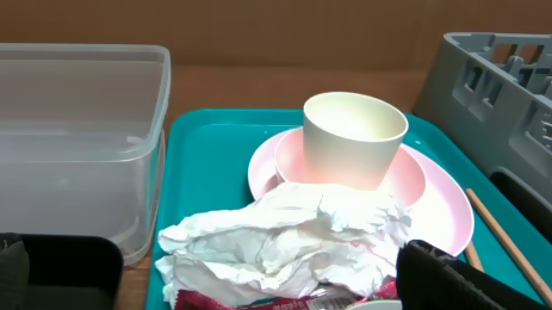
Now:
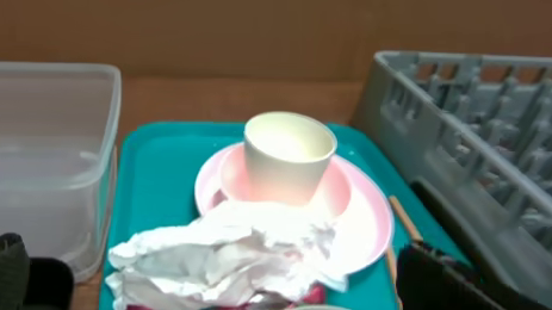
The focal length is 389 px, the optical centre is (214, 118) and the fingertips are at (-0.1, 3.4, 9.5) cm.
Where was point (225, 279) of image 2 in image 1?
[285, 268]
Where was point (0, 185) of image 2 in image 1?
[48, 158]
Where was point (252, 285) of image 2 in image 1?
[315, 276]
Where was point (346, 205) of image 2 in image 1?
[419, 194]
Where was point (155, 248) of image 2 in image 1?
[209, 231]
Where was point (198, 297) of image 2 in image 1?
[256, 285]
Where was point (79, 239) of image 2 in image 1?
[127, 221]
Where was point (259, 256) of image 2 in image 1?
[323, 244]
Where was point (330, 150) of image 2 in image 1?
[402, 131]
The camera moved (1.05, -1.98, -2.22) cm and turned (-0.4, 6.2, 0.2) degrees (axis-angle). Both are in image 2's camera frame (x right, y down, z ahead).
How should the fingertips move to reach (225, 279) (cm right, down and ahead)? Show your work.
Same point in image 1: (285, 268)
Lens distortion: small
Without the rotation = (285, 268) rotated by (0.4, -6.2, -0.2) degrees = (243, 263)
Parallax in x = 243 - 225 = 18 px
Pixels from centre = 243 - 214 = 29 px
Depth = (focal length * move right - pixels from centre * move ahead) / parallax = (389 * 1.05 - 29 * (-2.22)) / 18 = (408.45 - (-64.38)) / 18 = 472.83 / 18 = 26.3 cm
Right of the camera: about 0.7 cm
Down from the camera: about 11.0 cm
From the fingertips = (right, down, depth) - fingertips = (0.7, 11.0, 26.3) - (-0.1, 3.4, 9.5) = (0.8, 7.6, 16.8) cm
Between the fingers? no
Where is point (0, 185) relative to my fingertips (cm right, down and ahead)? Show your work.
Same point in image 1: (48, 158)
Lens distortion: small
Without the rotation = (48, 158) rotated by (0.4, -6.2, -0.2) degrees = (-4, 158)
Parallax in y = 158 - 185 = -27 px
Pixels from centre = 158 - 118 = 40 px
Depth = (focal length * move down - pixels from centre * move ahead) / parallax = (389 * (-1.98) - 40 * (-2.22)) / (-27) = (-770.22 - (-88.8)) / (-27) = -681.42 / (-27) = 25.2 cm
Right of the camera = (x - centre x) * depth / focal length = (0 - 214) * 25.2 / 389 = -13.9 cm
Down from the camera = (y - centre y) * depth / focal length = (185 - 118) * 25.2 / 389 = 4.3 cm
From the fingertips = (right, down, depth) - fingertips = (-13.9, 4.3, 25.2) - (-0.1, 3.4, 9.5) = (-13.8, 0.9, 15.7) cm
Between the fingers? no
